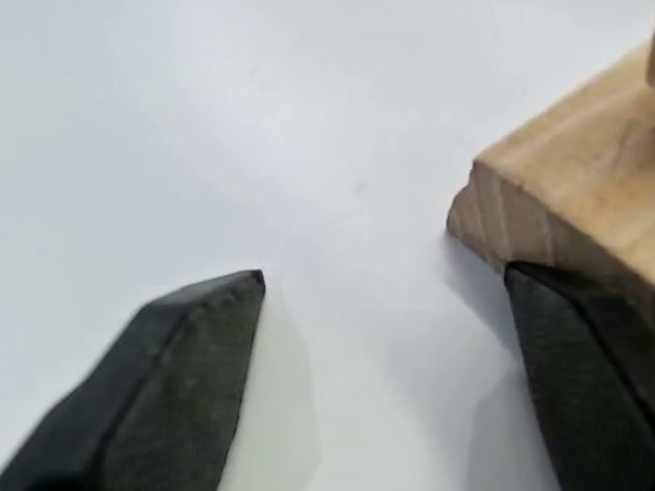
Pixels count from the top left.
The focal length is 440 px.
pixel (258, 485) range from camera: 84mm
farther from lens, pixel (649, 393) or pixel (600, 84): Pixel (600, 84)
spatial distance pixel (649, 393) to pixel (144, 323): 69mm
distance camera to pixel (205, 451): 70mm
